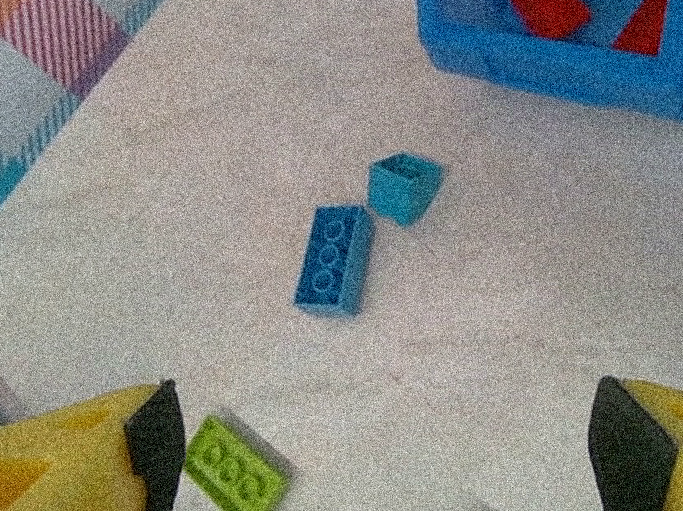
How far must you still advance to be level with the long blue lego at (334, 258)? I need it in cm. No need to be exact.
25cm

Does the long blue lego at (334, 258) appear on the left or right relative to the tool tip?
left

